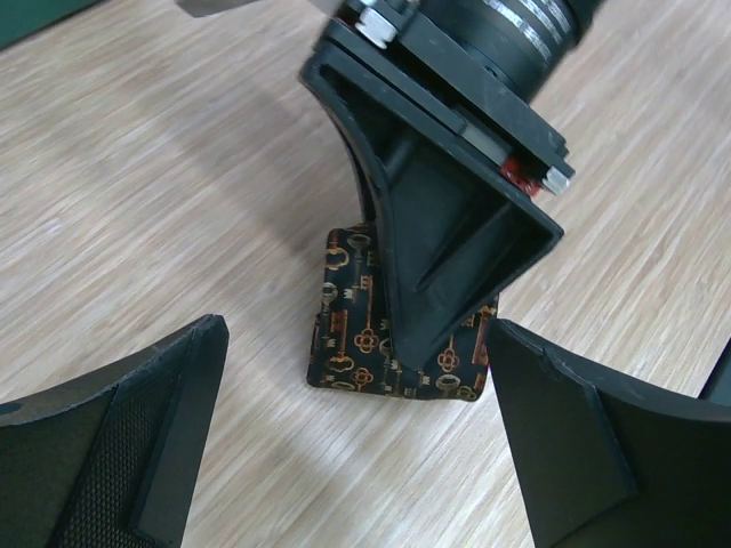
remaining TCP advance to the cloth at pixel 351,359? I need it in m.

0.013 m

